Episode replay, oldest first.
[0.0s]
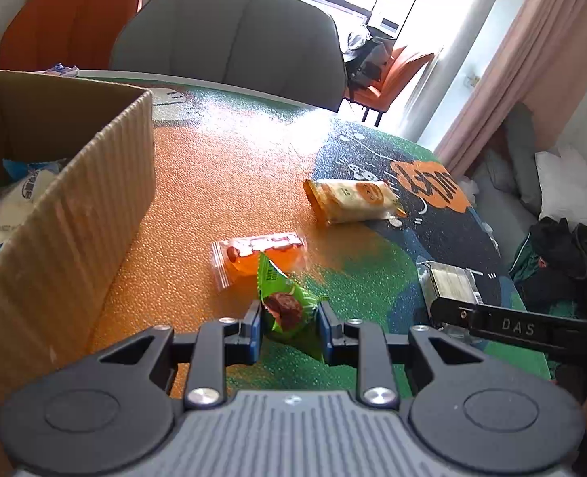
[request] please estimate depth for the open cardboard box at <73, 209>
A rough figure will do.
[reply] 9 cm.
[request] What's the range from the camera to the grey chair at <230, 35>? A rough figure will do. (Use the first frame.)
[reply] 51 cm.
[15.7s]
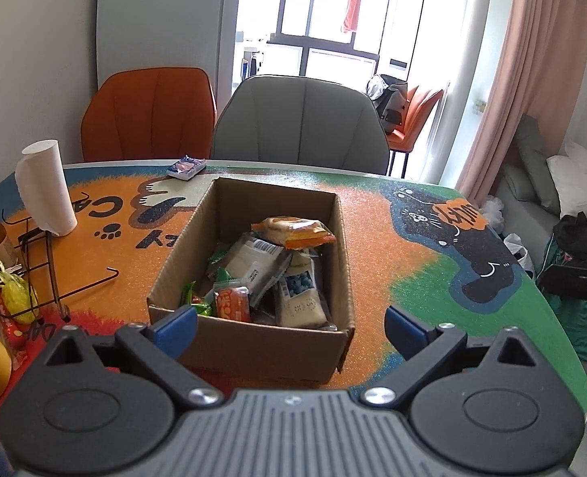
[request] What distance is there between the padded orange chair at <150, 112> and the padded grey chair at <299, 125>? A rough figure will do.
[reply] 49 cm.
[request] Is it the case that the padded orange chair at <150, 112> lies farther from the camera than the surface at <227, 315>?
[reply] Yes.
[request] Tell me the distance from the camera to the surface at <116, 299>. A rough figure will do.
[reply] 31 cm.
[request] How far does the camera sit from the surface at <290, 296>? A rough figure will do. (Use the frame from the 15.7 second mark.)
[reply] 28 cm.
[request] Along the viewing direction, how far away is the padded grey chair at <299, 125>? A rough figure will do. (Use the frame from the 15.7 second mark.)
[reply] 80 cm.
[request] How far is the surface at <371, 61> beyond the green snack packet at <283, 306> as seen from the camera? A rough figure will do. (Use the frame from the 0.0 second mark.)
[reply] 141 cm.
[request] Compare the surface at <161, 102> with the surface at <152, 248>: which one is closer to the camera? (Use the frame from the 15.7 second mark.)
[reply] The surface at <152, 248>.
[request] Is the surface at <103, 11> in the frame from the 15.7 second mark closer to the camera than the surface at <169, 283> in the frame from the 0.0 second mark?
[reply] No.
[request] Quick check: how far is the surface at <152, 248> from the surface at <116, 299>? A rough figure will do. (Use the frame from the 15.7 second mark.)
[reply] 10 cm.
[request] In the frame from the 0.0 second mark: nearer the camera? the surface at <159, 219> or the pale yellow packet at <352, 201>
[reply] The surface at <159, 219>.
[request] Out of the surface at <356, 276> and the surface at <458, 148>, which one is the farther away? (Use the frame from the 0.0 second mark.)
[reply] The surface at <458, 148>.
